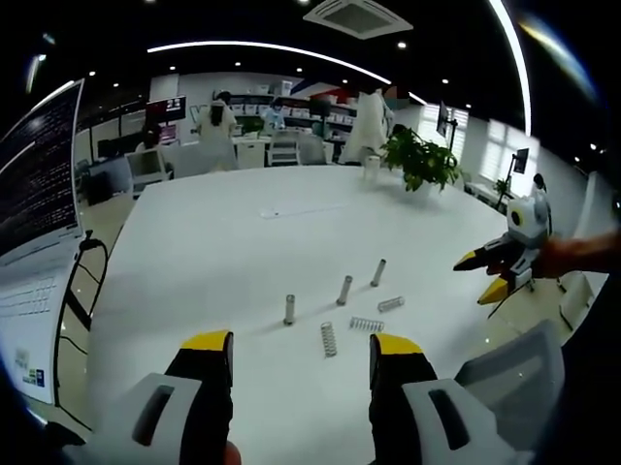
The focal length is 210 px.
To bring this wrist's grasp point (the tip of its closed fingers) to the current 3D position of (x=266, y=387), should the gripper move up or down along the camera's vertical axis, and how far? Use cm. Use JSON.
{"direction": "down", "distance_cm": 12.0}

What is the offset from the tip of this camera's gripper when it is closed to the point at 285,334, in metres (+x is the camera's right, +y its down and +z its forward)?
(-0.032, 0.075, 0.158)

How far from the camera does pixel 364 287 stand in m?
0.371

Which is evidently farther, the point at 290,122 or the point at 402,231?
the point at 290,122

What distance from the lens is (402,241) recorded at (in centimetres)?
53.3

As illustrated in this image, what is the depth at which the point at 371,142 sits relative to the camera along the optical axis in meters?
1.399

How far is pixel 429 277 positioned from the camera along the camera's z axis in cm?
40.6

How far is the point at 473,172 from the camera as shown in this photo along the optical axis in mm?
3596

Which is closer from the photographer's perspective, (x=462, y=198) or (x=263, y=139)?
(x=462, y=198)

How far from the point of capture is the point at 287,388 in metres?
0.203

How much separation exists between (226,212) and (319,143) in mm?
2275

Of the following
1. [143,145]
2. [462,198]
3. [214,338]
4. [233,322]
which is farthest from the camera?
[143,145]

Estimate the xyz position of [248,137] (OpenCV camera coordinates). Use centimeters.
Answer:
(-100.3, -186.7, 322.3)

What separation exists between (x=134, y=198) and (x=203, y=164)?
1.361m

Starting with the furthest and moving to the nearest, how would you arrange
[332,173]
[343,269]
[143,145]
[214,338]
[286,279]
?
[143,145] > [332,173] > [343,269] > [286,279] > [214,338]

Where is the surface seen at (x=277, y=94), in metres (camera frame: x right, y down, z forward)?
(-0.736, -3.985, 4.472)

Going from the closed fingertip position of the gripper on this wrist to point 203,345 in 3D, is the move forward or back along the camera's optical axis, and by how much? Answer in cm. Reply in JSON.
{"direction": "back", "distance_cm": 4.2}

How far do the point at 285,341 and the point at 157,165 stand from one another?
7.176ft

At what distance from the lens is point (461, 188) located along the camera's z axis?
247.6 centimetres

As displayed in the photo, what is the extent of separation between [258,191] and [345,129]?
5660 millimetres

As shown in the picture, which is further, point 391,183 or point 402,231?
point 391,183

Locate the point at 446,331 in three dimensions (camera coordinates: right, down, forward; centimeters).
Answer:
(25.4, 16.1, 27.7)

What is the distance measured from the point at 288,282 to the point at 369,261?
19.2 centimetres

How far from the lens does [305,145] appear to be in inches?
100.21

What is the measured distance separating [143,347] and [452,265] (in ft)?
2.267

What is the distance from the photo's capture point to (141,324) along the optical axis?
0.765ft

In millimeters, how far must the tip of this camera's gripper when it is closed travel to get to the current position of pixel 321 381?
155
